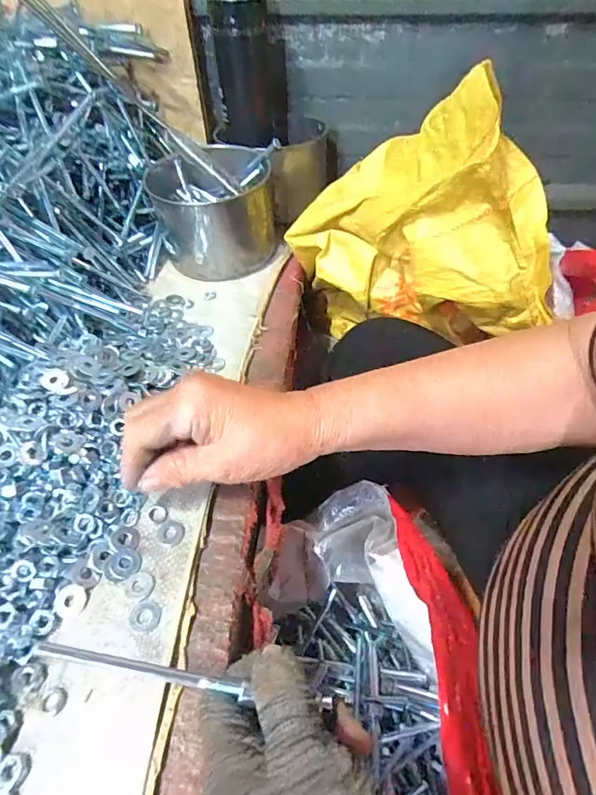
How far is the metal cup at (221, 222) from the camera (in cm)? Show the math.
Edge pixels: (212, 145), (212, 281)
Real size ≈ 15.7 cm
Size in the image = 281 - 145 = 136 px
Focal length ≈ 470 px
Depth = focal length × real size / size in the image = 470 × 15.7 / 136 = 54.3 cm
